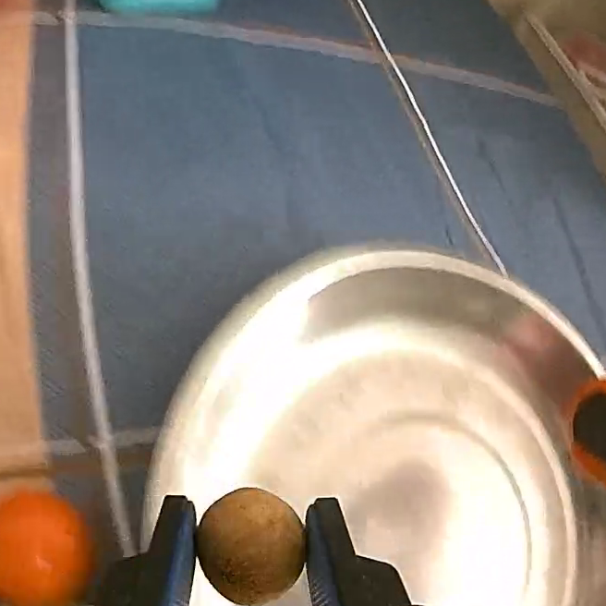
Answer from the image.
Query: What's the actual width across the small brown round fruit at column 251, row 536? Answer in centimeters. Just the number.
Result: 2
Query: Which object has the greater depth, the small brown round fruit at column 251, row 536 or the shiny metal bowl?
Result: shiny metal bowl
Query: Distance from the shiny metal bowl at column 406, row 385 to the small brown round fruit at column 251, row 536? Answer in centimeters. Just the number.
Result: 14
